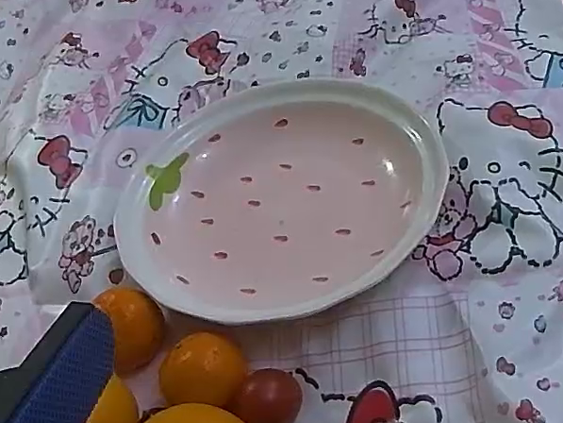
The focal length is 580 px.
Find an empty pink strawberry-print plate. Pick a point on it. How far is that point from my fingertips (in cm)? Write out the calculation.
Where the fingertips would meet: pixel (359, 302), depth: about 12.9 cm
Empty pink strawberry-print plate: pixel (282, 201), depth: about 35.9 cm
Forward = object depth - fingertip depth = 35.9 - 12.9 = 23.0 cm
Right of the fingertips: about -4.6 cm
Down from the fingertips: about 0.1 cm
Straight-line distance = sqrt(forward^2 + right^2 + down^2) = sqrt(23.0^2 + (-4.6)^2 + 0.1^2) = 23.5 cm
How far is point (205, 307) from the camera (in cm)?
27.1
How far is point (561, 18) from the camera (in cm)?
43.9
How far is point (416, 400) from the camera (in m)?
0.239
